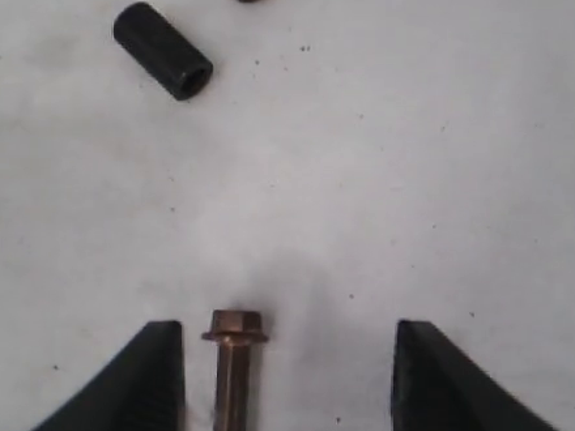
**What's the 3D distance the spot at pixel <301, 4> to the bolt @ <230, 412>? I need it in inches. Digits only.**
5.5

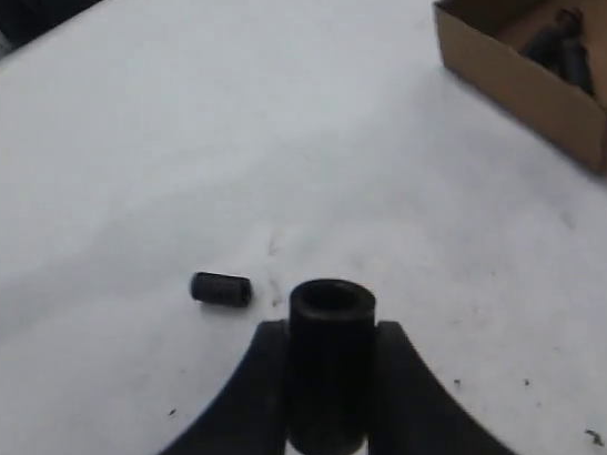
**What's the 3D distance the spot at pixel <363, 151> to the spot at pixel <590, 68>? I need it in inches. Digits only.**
6.7

